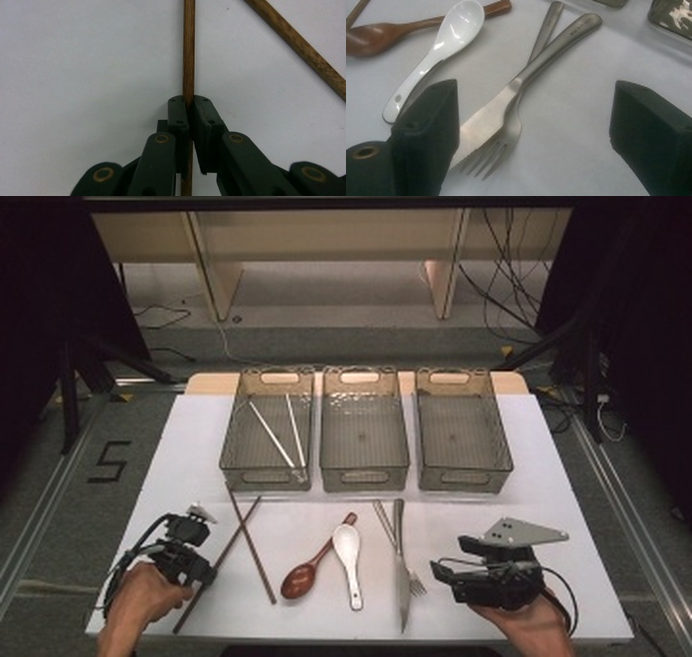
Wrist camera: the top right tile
* **the wooden spoon at pixel (360,39) z distance from camera (millimeters):** 250
* **the knife at pixel (570,34) z distance from camera (millimeters):** 237
* **the surface at (357,133) z distance from camera (millimeters):** 219
* **the white ceramic spoon at pixel (453,29) z distance from camera (millimeters):** 248
* **the fork at pixel (488,159) z distance from camera (millimeters):** 184
* **the surface at (357,5) z distance from camera (millimeters):** 302
